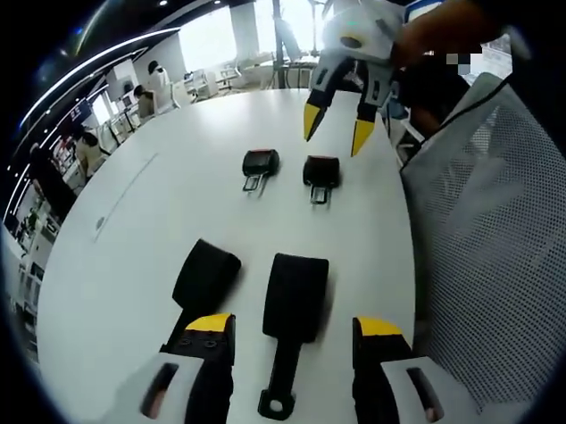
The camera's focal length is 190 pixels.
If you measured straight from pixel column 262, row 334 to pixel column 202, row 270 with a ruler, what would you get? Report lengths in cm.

7.9 centimeters

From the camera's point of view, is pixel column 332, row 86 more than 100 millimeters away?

yes

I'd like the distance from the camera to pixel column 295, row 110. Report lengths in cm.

44.7 centimeters

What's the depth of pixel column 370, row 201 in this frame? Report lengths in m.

0.223 meters

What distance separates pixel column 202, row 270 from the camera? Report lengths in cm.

15.8 centimeters

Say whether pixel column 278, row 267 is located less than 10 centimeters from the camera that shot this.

no

